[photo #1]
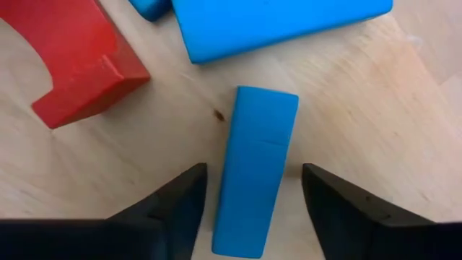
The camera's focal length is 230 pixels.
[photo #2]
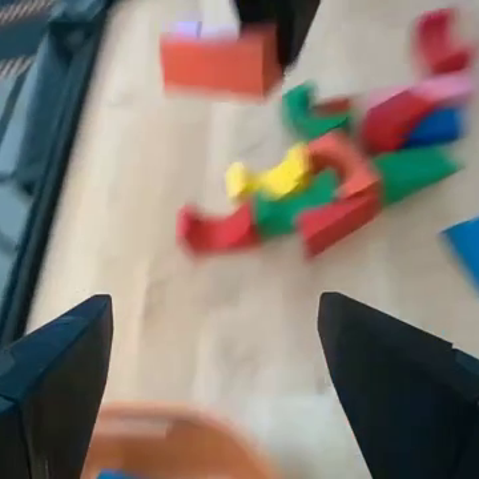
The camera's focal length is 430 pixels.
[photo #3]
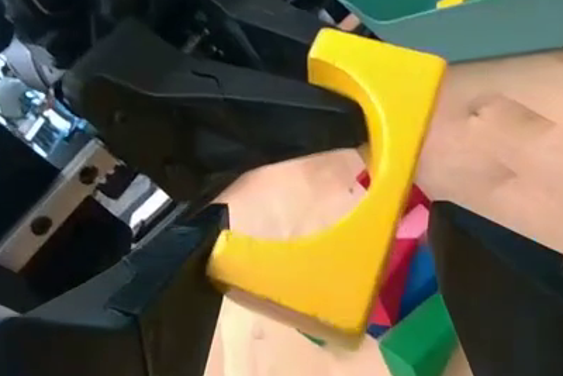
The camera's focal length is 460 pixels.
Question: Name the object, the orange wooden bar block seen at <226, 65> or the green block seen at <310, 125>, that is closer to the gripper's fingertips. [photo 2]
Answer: orange wooden bar block

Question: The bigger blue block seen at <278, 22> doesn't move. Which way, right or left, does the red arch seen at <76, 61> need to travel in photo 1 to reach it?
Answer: right

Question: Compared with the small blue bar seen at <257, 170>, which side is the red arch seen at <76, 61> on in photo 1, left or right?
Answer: left

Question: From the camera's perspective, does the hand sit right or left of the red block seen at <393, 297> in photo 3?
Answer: left

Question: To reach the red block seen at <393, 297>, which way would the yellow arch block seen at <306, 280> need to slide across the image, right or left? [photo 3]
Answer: right

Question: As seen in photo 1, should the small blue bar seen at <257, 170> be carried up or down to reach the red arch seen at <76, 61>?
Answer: up

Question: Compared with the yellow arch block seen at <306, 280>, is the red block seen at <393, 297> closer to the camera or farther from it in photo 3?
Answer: farther

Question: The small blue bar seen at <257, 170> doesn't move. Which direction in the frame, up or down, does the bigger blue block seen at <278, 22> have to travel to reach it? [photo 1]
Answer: down

